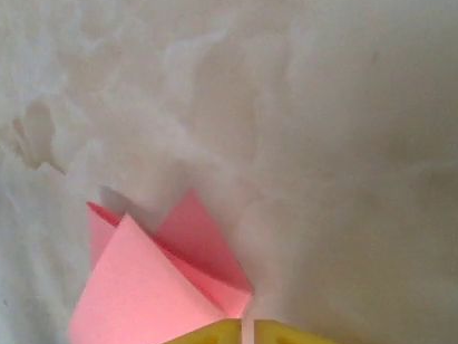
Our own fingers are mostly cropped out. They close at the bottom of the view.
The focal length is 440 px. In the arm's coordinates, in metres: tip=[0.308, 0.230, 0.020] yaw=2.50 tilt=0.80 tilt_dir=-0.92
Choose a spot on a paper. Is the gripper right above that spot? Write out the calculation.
Paper: pixel (163, 285)
Spot straight below the gripper: (276, 324)
Gap right in the picture: about -0.038 m
Gap up in the picture: about -0.003 m
Picture right, in the arm's axes = (cos(yaw), sin(yaw)) = (cos(2.50), sin(2.50)) = (-0.801, 0.598)
Picture up, in the arm's axes = (-sin(yaw), cos(yaw)) = (-0.598, -0.801)
Move = gap right * picture right + gap up * picture up = -0.038 * (-0.801, 0.598) + (-0.003) * (-0.598, -0.801) = (0.032, -0.020) m
Goal = tip + move = (0.308, 0.230) + (0.032, -0.020) = (0.340, 0.210) m
Length of the move = sqrt(0.032^2 + (-0.020)^2) = 0.038 m
Lined up (within 0.02 m)? 0.038 >= 0.02, so no
